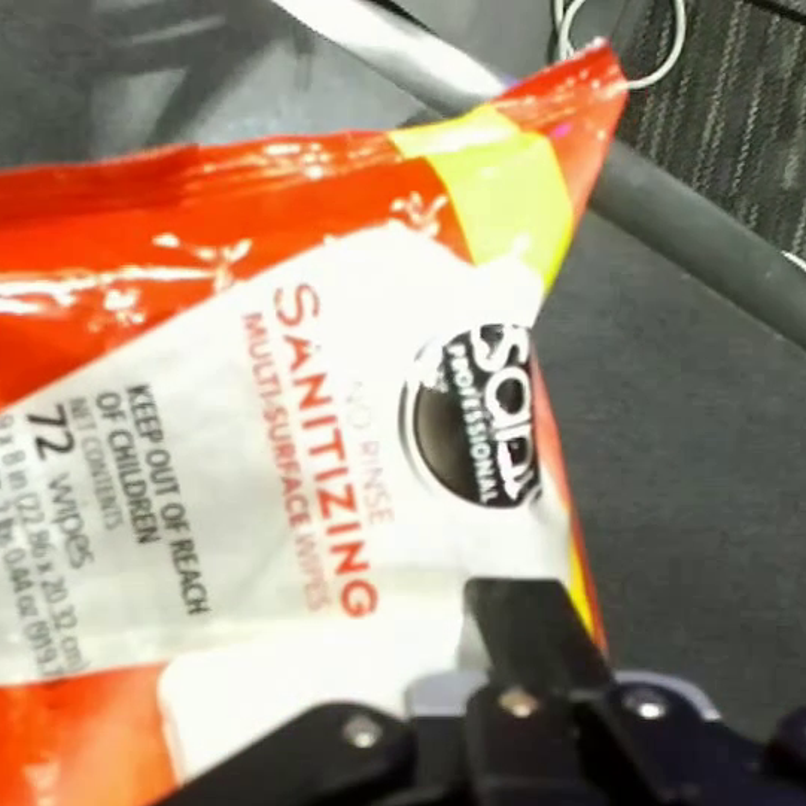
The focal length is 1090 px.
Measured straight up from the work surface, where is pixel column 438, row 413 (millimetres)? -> 57 millimetres.
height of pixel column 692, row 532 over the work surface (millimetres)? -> 0 millimetres.
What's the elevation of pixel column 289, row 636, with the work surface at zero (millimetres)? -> 47 millimetres.
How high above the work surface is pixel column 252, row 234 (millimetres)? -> 45 millimetres.
